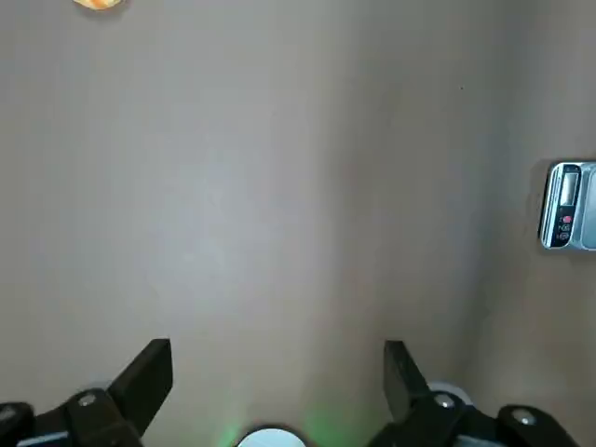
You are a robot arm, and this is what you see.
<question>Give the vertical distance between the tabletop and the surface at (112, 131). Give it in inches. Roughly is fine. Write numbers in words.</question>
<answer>Zero inches</answer>
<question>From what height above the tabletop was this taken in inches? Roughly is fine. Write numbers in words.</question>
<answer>Twenty-four inches</answer>
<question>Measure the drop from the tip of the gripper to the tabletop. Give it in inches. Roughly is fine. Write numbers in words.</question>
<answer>Eighteen inches</answer>
